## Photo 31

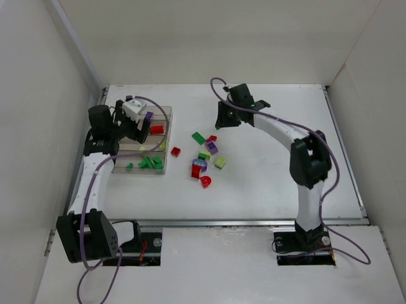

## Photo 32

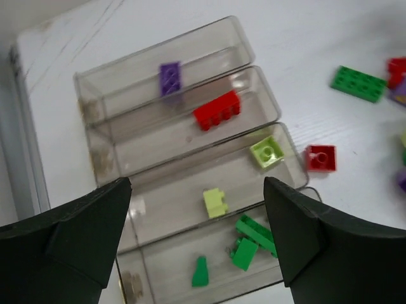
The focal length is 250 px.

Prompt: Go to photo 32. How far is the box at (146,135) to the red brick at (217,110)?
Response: Approximately 4.4 inches

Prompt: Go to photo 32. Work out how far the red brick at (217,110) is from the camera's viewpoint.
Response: Approximately 12.6 inches

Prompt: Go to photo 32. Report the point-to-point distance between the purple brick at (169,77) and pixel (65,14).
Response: Approximately 10.2 inches

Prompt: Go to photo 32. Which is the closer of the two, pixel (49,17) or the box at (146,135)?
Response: The box at (146,135)

